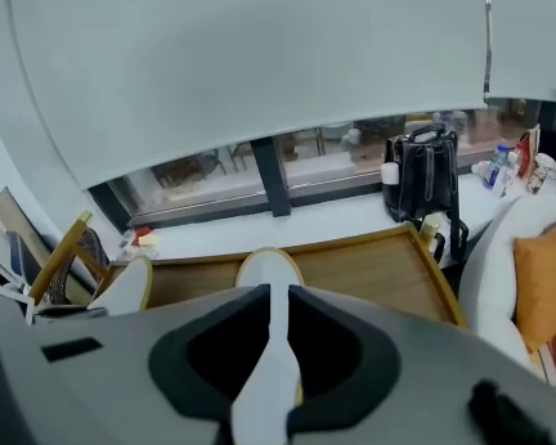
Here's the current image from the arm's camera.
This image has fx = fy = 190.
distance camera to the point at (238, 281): 12.0 in
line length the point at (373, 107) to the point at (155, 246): 42.2 in
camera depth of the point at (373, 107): 18.5 in
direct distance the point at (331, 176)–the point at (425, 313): 29.0 in
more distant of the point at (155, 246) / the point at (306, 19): the point at (155, 246)
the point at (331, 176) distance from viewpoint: 34.0 in
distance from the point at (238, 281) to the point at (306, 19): 23.7 in
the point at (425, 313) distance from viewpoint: 8.3 in
